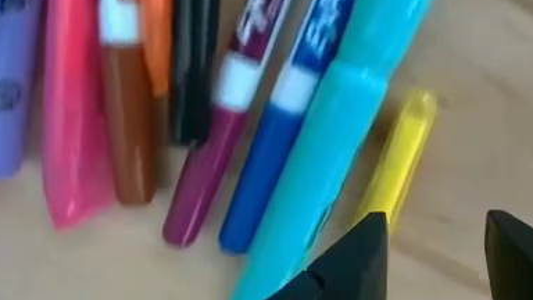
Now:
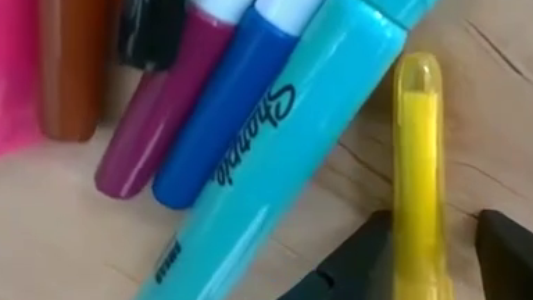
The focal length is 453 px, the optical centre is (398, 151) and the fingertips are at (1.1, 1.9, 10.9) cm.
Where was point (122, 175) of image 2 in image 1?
[183, 227]
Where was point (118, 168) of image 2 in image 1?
[179, 222]
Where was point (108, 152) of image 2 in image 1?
[171, 211]
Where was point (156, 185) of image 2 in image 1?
[221, 236]
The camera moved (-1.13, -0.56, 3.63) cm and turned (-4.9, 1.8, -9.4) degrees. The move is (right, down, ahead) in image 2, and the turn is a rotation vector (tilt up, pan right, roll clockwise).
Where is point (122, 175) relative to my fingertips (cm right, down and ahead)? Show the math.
Same point in image 1: (183, 227)
Lens distortion: small
Corrected for the turn = (183, 227) rotated by (4.9, -1.8, 9.4) degrees = (161, 151)
Disparity in x = 161 - 122 = 39 px
Pixels from centre = 161 - 398 = -237 px
Depth = (focal length * move right - pixels from centre * move ahead) / disparity = (453 * (-1.13) - (-237) * 3.63) / 39 = (-511.89 - (-860.31)) / 39 = 348.42 / 39 = 8.9 cm
Right of the camera = (x - centre x) * depth / focal length = (122 - 398) * 8.9 / 453 = -5.4 cm
Down from the camera = (y - centre y) * depth / focal length = (175 - 151) * 8.9 / 453 = 0.5 cm
Offset = (right, down, depth) - fingertips = (-5.4, 0.5, 8.9) - (1.1, 1.9, 10.9) = (-6.5, -1.4, -2.0) cm
Between the fingers? no
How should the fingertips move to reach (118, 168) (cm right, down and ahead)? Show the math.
Same point in image 1: (179, 222)
Lens distortion: small
Corrected for the turn = (179, 222) rotated by (4.9, -1.8, 9.4) degrees = (157, 146)
Disparity in x = 157 - 118 = 39 px
Pixels from centre = 157 - 398 = -241 px
Depth = (focal length * move right - pixels from centre * move ahead) / disparity = (453 * (-1.13) - (-241) * 3.63) / 39 = (-511.89 - (-874.83)) / 39 = 362.94 / 39 = 9.3 cm
Right of the camera = (x - centre x) * depth / focal length = (118 - 398) * 9.3 / 453 = -5.7 cm
Down from the camera = (y - centre y) * depth / focal length = (168 - 151) * 9.3 / 453 = 0.3 cm
Offset = (right, down, depth) - fingertips = (-5.7, 0.3, 9.3) - (1.1, 1.9, 10.9) = (-6.8, -1.6, -1.6) cm
Between the fingers? no
